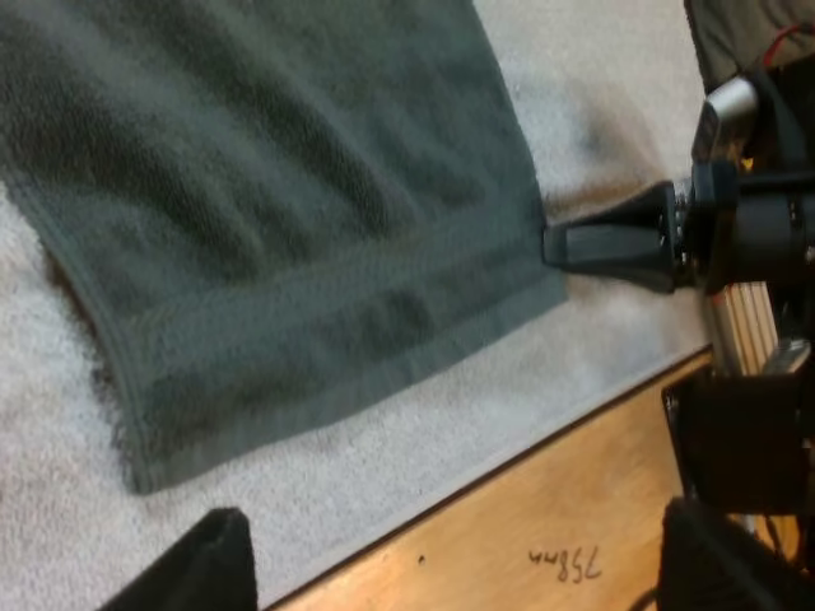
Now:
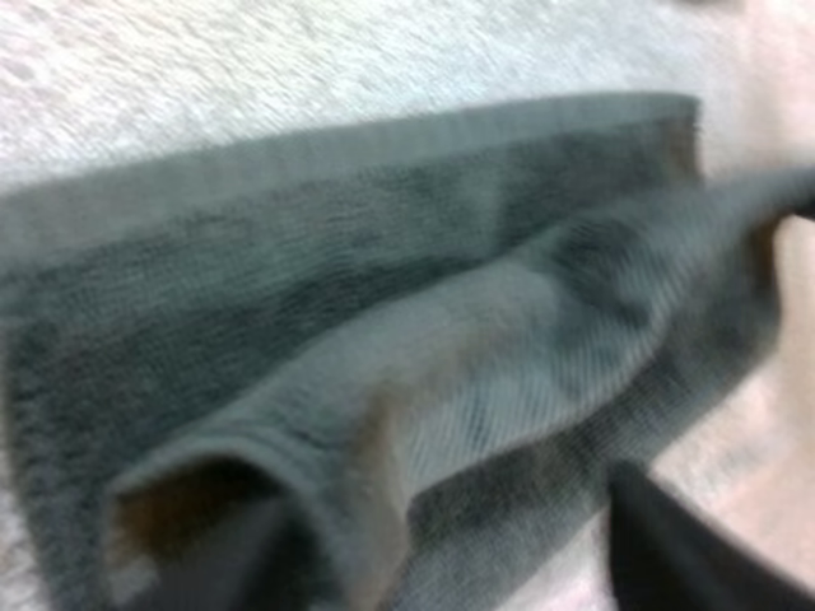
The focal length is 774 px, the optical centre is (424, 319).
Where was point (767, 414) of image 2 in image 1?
[568, 123]
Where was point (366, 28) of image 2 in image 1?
out of view
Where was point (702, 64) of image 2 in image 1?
out of view
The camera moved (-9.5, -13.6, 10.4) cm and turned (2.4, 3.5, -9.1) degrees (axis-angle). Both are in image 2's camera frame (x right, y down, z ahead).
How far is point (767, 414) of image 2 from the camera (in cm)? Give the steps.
In image 1: (568, 123)
Lens distortion: small
Corrected for the turn = (568, 123) rotated by (-2.4, -3.5, 9.1) degrees = (545, 180)
Disparity in y = 180 − 414 = -234 px
Pixels from centre = 180 − 319 = -139 px
Depth = (focal length × move down − pixels from centre × move ahead) / disparity = (774 × (-13.6) − (-139) × 10.4) / (-234) = (-10526.4 − (-1445.6)) / (-234) = -9080.8 / (-234) = 38.8 cm
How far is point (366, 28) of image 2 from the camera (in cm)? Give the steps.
In image 1: out of view, so can't triangulate
Depth by eye ≈ 18.4 cm
